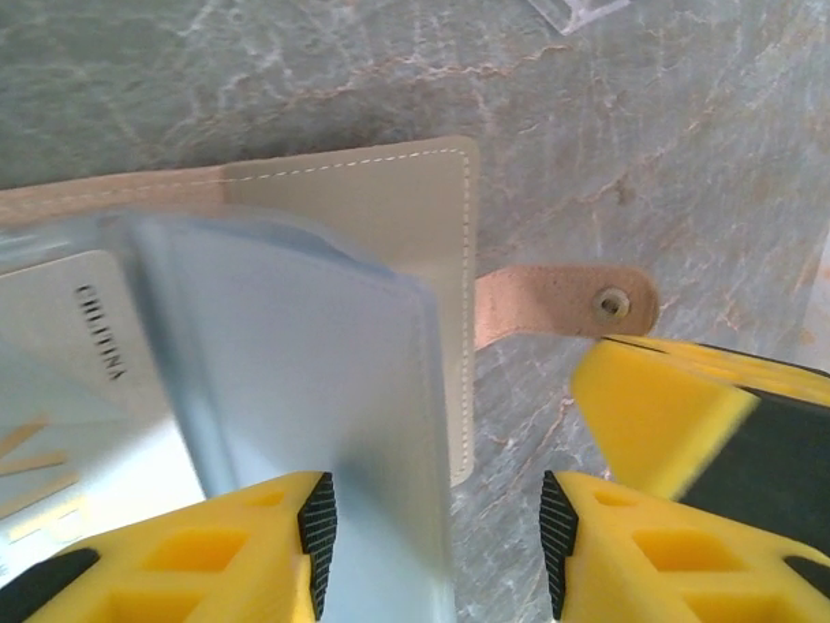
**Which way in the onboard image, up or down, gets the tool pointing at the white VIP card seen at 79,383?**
Up.

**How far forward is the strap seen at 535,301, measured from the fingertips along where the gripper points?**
9 cm.

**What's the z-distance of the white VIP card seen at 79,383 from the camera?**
9 cm.

